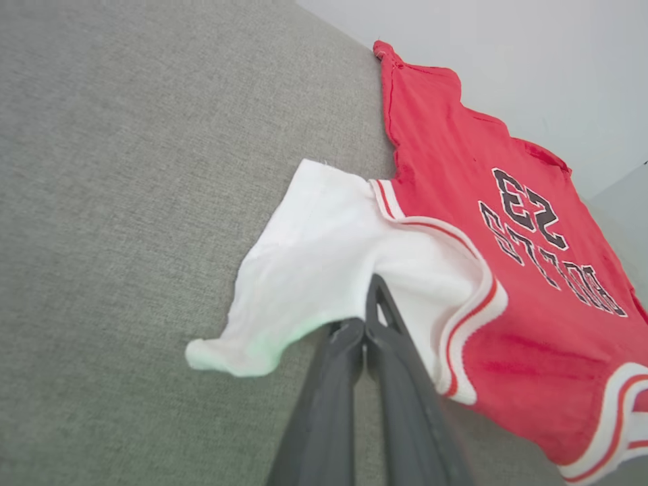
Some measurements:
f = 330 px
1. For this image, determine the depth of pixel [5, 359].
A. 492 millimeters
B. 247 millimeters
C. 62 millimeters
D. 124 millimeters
D. 124 millimeters
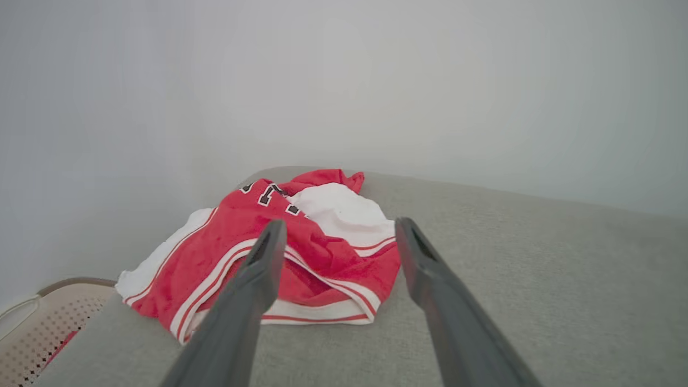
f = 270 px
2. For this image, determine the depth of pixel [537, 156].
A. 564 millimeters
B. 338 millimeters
A. 564 millimeters
